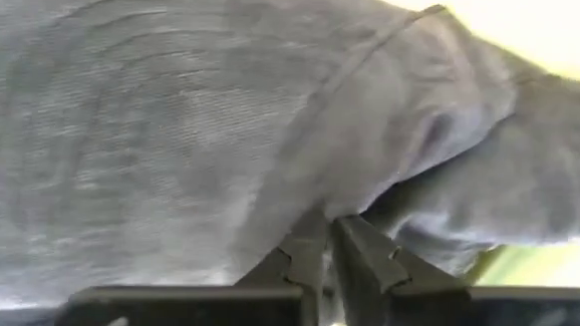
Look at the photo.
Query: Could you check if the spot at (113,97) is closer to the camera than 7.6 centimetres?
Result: Nope
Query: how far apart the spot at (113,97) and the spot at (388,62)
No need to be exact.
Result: 9 centimetres or so.
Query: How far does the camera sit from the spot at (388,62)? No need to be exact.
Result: That's 11 centimetres.
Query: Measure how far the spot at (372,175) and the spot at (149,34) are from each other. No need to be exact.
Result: Around 8 centimetres.
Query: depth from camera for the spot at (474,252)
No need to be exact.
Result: The depth is 12 centimetres.
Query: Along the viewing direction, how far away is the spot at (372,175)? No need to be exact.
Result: Approximately 10 centimetres.
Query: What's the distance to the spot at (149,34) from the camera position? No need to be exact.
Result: Approximately 10 centimetres.
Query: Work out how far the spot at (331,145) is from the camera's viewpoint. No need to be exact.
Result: The camera is 11 centimetres from the spot at (331,145).
